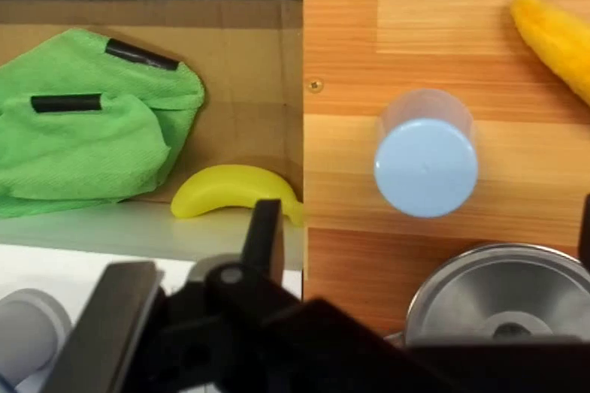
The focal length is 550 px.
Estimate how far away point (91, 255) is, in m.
0.324
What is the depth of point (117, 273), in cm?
11.1
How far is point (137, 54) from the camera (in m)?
0.379
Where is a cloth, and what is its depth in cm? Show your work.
Location: (45, 137)
Opposite edges: (28, 52), (53, 210)
Size in the image = √((53 - 28)² + (210 - 52)²) = 160 px
Real size ≈ 11.6 cm
Distance = focal length · real size / size in the image = 550 · 11.6 / 160 = 39.9 cm
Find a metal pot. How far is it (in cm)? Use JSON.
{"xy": [512, 289], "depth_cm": 25.0}
